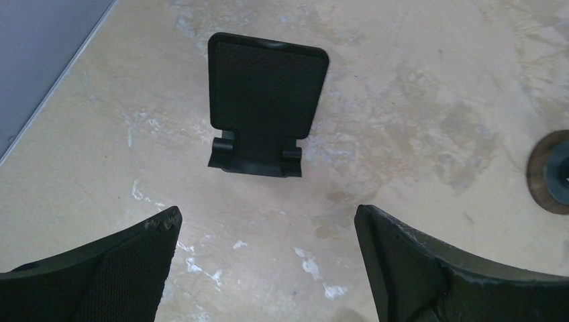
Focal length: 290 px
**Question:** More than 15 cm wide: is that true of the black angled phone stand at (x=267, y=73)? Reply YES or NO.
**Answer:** NO.

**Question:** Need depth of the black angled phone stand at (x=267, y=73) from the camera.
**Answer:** Approximately 162 mm.

